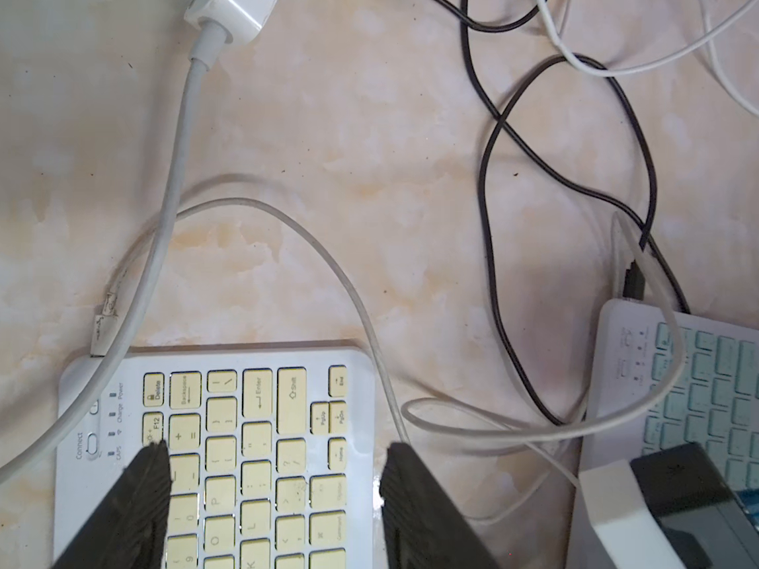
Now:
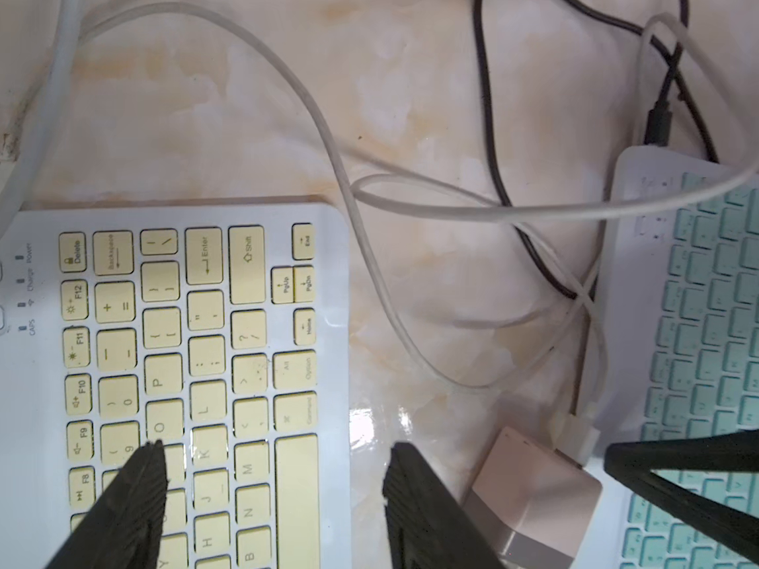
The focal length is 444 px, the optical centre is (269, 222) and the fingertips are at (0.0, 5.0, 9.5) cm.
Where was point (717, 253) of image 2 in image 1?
[690, 392]
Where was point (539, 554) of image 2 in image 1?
out of view
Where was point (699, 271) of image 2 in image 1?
[675, 409]
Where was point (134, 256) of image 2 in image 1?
[201, 393]
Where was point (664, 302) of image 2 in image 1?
[645, 435]
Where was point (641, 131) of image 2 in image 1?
[620, 284]
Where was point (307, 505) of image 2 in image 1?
out of view
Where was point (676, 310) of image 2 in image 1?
[656, 443]
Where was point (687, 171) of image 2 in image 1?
[661, 321]
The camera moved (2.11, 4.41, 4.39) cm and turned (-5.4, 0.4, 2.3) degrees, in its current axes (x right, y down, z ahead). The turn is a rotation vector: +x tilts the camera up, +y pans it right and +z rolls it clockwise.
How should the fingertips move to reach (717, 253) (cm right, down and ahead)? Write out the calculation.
Same point in image 1: (690, 392)
Lens distortion: small, but non-square pixels can throw off triangulation
Estimated depth ≈ 22.5 cm
Right of the camera = (x − centre x) × depth ÷ focal length = (717 − 269) × 22.5 ÷ 444 = 22.7 cm
Down from the camera = (y − centre y) × depth ÷ focal length = (253 − 222) × 22.5 ÷ 444 = 1.6 cm
Offset = (right, down, depth) − fingertips = (22.7, 1.6, 22.5) − (0.0, 5.0, 9.5) = (22.7, -3.4, 13.0) cm
Would the fingertips close on that exact spot? no
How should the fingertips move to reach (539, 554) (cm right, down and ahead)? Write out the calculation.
Same point in image 1: out of view, so can't triangulate
Estimated depth ≈ 18.7 cm
Right of the camera ≈ 11.4 cm
Down from the camera ≈ 13.2 cm
Offset = (right, down, depth) − fingertips = (11.4, 13.2, 18.7) − (0.0, 5.0, 9.5) = (11.4, 8.2, 9.2) cm
Would the fingertips close on that exact spot? no
